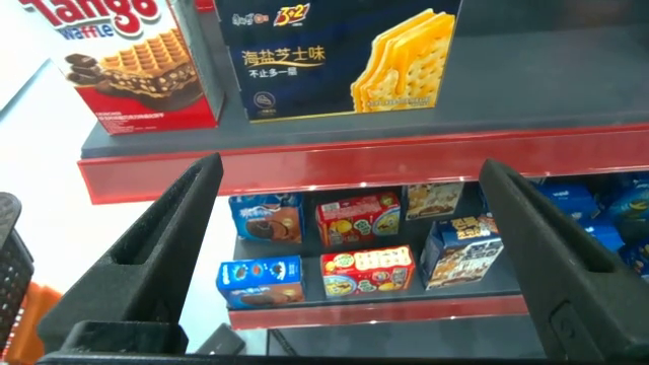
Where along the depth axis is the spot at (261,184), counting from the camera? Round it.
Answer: ~27 cm
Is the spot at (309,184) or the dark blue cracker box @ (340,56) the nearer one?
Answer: the dark blue cracker box @ (340,56)
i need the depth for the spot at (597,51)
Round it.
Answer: ~30 cm
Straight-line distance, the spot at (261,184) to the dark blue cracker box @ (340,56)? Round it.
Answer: ~11 cm
